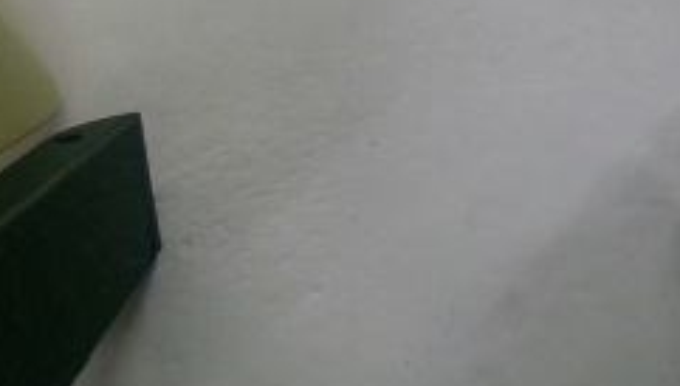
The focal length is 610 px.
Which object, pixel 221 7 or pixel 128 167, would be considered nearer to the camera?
pixel 128 167

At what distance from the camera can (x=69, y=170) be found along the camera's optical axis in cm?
7.5

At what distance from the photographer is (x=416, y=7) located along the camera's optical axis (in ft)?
0.38

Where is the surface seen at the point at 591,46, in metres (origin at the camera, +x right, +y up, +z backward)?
(0.047, 0.028, -0.110)

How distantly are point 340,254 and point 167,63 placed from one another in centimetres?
4.8

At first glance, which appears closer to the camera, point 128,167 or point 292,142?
point 128,167

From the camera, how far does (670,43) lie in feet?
0.36

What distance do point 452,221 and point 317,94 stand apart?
0.109 feet

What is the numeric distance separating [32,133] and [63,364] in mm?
50

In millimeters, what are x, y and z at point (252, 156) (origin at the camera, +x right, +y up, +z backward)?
(-15, 6, -106)

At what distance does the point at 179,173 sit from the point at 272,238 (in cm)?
2.0

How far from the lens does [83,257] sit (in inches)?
3.02

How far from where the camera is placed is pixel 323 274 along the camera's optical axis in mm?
98

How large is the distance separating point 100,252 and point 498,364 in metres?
0.06

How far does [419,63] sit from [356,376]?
0.06m

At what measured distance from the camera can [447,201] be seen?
0.10m

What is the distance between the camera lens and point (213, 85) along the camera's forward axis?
0.367 ft

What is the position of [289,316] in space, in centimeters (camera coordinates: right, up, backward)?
(-0.8, -1.9, -9.6)

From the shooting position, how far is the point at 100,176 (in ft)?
0.26

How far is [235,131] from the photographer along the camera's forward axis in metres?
0.11

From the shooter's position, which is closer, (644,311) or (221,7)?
(644,311)
